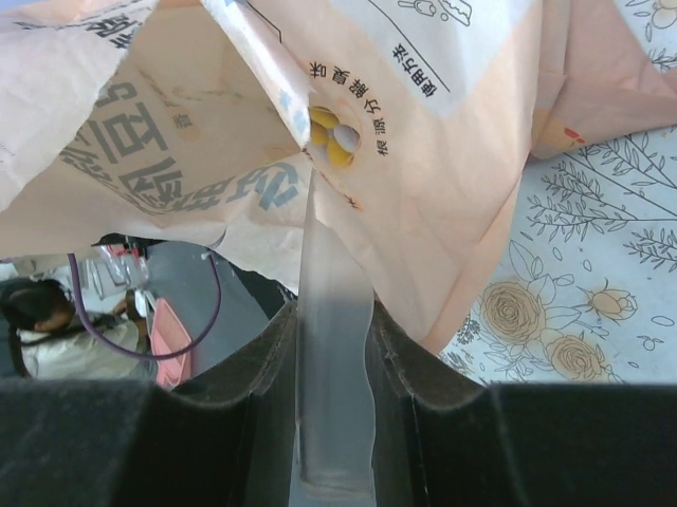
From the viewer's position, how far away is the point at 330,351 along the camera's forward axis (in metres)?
0.13

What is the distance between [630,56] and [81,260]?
1092mm

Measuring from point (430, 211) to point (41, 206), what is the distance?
0.11 m

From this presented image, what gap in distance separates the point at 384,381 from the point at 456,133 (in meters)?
0.07

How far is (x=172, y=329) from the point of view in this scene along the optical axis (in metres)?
0.79

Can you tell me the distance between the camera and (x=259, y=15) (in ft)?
0.32

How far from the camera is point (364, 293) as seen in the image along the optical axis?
13.3 centimetres

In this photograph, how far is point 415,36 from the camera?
109 mm

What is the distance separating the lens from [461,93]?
0.378ft

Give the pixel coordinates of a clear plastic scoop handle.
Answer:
(334,349)

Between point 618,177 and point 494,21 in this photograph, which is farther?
point 618,177

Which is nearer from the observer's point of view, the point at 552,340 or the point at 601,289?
the point at 601,289

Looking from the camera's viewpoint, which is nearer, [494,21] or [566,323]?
[494,21]

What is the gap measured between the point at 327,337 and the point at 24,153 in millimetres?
88

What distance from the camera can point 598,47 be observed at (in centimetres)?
16.3

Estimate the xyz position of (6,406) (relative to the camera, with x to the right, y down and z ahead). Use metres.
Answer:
(-0.026, 0.012, 0.032)

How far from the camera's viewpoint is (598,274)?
0.678ft

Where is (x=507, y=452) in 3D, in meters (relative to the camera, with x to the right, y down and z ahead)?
(0.013, 0.015, 0.032)
